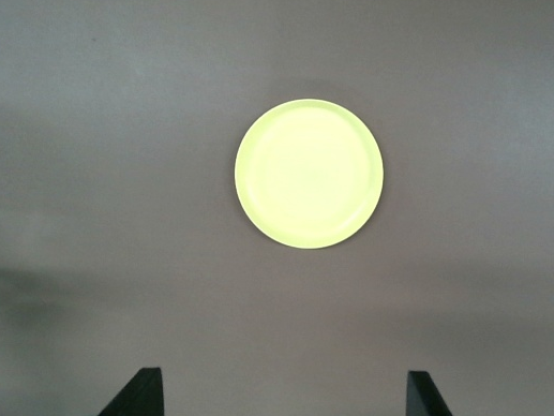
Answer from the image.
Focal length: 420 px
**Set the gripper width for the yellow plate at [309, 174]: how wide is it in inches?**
around 7.4 inches

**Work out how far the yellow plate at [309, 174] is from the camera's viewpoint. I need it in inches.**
around 20.8 inches

